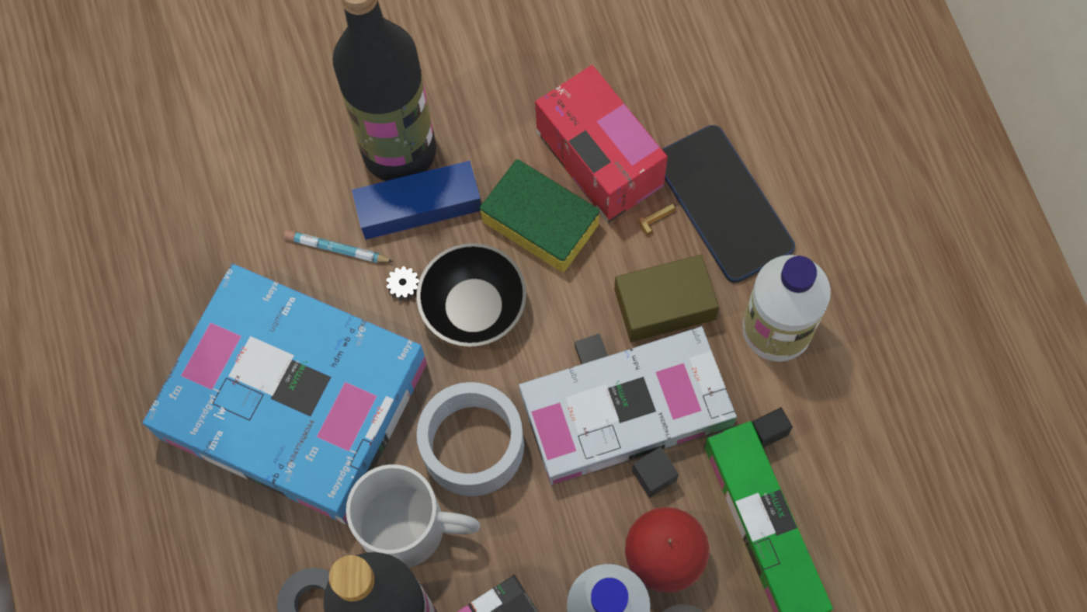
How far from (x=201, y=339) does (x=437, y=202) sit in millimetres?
260

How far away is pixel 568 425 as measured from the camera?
4.418ft

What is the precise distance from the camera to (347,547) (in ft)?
4.422

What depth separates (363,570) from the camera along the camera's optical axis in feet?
3.409

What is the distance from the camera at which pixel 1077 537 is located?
4.384 feet

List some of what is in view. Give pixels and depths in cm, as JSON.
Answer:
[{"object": "block", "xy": [772, 427], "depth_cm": 134.2}, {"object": "box", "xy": [286, 391], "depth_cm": 133.9}]

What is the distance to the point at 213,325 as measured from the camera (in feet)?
4.469

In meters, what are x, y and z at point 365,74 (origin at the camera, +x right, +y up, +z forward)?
(-0.155, 0.202, 1.278)

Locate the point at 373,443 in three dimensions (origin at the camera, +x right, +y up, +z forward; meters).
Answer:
(-0.154, -0.124, 1.329)

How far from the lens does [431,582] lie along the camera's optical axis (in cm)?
133.5

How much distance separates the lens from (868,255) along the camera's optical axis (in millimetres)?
1433

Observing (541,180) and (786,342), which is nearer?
(786,342)

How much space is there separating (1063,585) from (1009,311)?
26.2 cm

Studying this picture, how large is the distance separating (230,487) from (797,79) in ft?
2.277

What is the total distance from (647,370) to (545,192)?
0.671ft

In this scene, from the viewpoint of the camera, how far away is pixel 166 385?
134.3cm

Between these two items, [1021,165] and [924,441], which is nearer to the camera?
[924,441]
